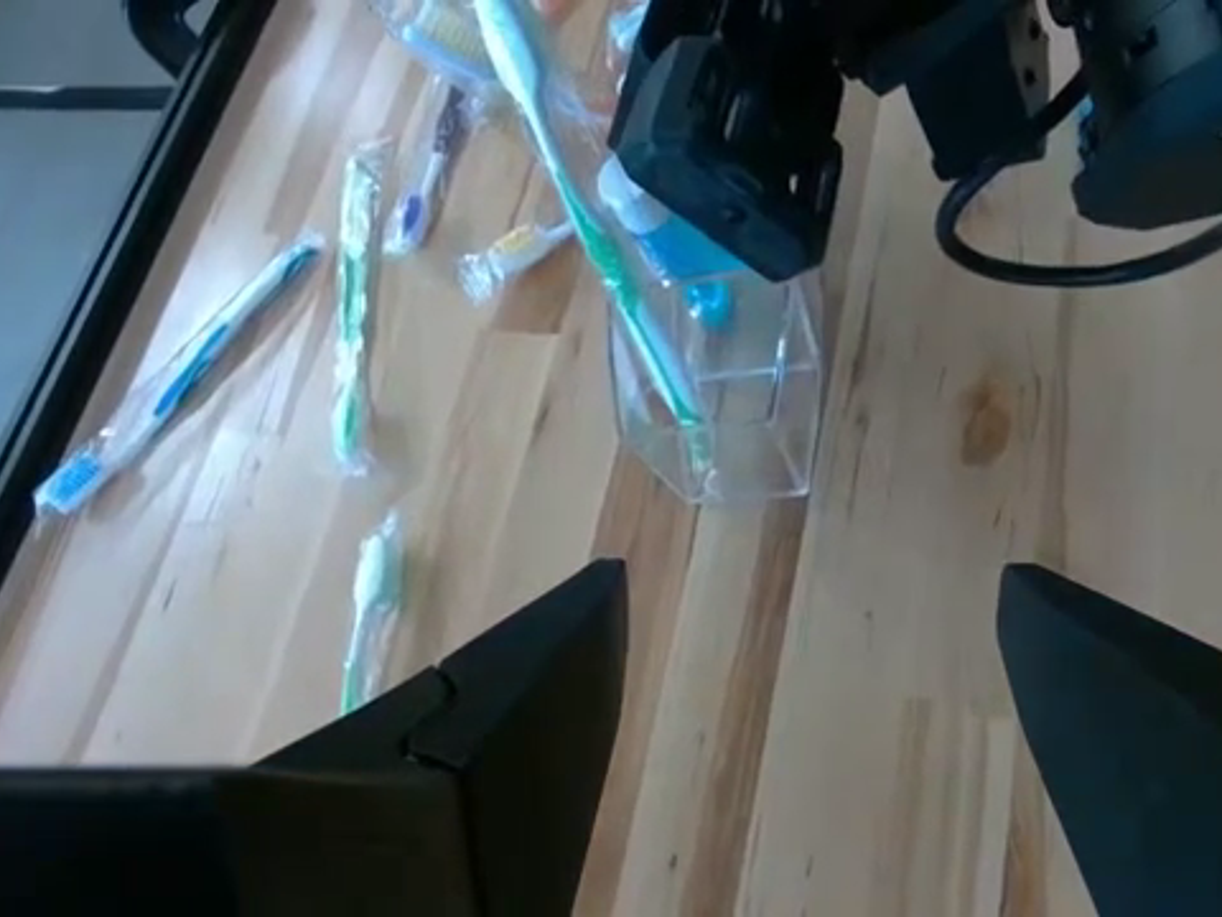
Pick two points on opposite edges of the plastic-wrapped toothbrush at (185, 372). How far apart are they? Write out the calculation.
Physical size ~ 19.3 cm
Endpoints: (51, 511), (319, 235)
Apparent size = sqrt((319 - 51)**2 + (511 - 235)**2) = 385 px
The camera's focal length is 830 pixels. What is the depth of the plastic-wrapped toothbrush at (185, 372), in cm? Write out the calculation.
Distance from the camera = focal length * physical size / apparent size = 830 * 19.3 / 385 = 41.6 cm
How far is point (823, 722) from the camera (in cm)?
30.5
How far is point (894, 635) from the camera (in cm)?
31.0
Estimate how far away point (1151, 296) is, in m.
0.33
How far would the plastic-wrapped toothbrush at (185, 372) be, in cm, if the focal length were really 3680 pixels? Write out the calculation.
Distance from the camera = focal length * physical size / apparent size = 3680 * 19.3 / 385 = 184.5 cm
